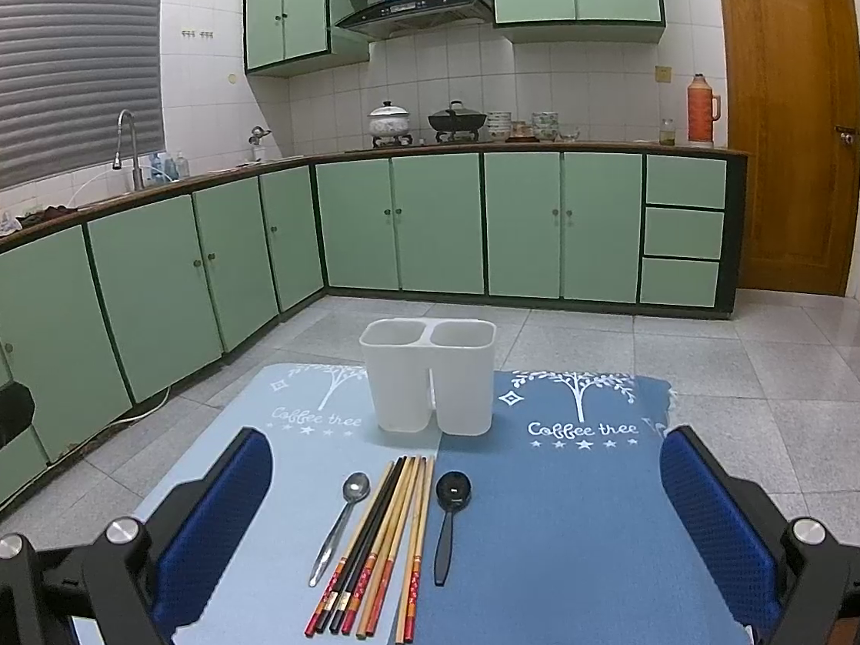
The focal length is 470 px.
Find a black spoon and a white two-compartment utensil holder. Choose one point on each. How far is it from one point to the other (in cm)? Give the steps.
Black spoon: at (448, 519), depth ≈ 41.7 cm
White two-compartment utensil holder: at (429, 376), depth ≈ 53.8 cm
Difference across the image ≈ 12.4 cm
Depth difference = 53.8 - 41.7 = 12.1 cm
Straight-line distance = sqrt(difference across the image^2 + depth difference^2) = sqrt(12.4^2 + 12.1^2) = 17.3 cm
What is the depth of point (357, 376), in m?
0.69
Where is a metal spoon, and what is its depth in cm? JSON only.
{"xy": [339, 523], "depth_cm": 41.2}
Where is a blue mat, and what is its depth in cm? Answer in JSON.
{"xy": [566, 607], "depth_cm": 31.7}
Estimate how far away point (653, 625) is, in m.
0.29
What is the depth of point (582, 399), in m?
0.61
